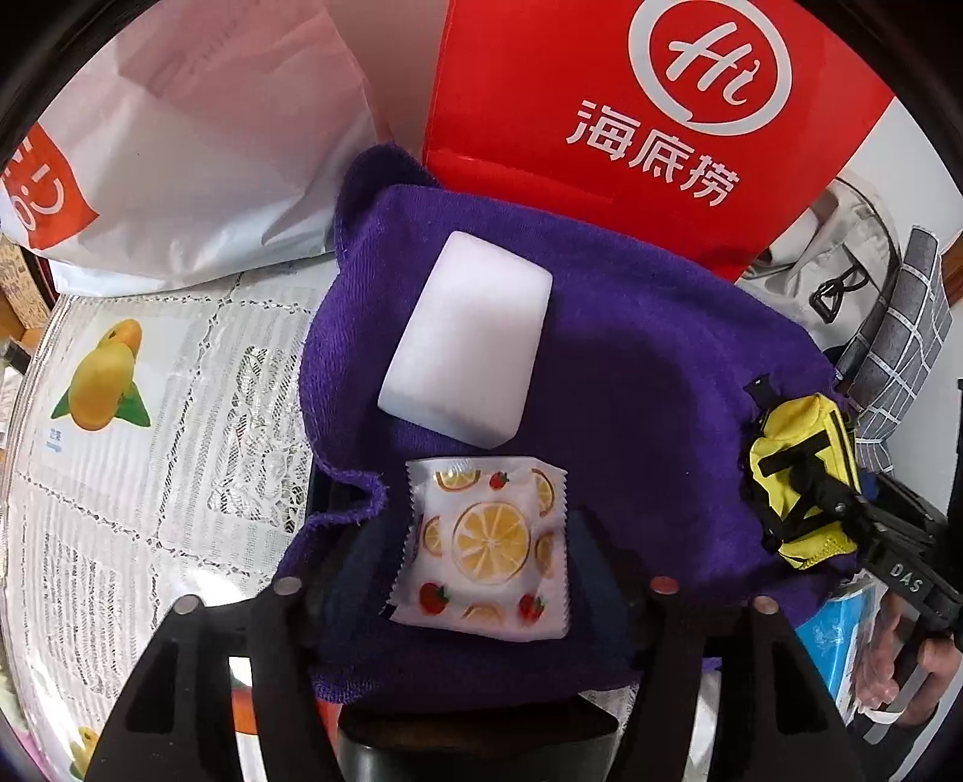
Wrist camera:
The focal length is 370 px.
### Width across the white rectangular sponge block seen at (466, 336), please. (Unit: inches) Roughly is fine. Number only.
2

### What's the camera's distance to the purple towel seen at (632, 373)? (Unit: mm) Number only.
184

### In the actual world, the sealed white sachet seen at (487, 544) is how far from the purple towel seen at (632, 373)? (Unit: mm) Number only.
119

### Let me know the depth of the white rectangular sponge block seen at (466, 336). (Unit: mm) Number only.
130

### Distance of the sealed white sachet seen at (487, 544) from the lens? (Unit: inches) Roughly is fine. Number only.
5

